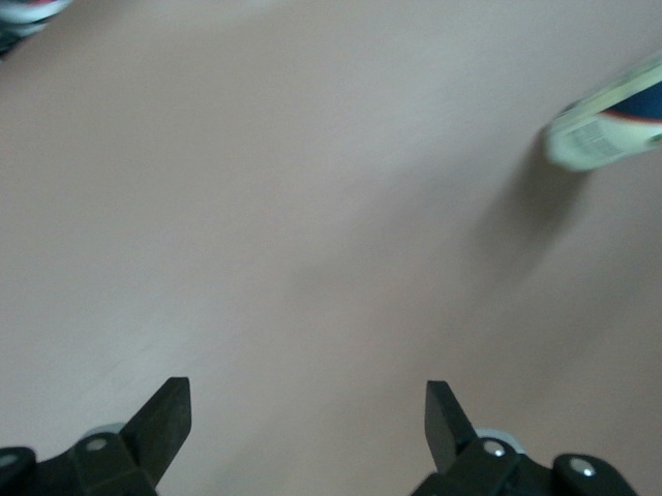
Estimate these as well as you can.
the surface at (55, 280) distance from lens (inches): 15
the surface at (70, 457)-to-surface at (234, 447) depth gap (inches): 11
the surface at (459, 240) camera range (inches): 17
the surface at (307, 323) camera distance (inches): 16
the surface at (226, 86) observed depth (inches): 16
